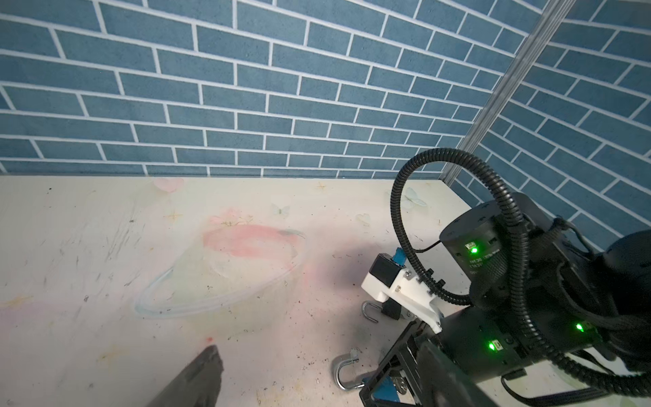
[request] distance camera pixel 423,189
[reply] Around 699 mm.
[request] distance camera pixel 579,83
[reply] Around 521 mm.
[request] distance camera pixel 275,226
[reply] Around 451 mm.
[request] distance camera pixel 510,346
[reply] Around 188 mm.
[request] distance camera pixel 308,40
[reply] Around 431 mm.
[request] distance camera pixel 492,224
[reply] Around 178 mm.
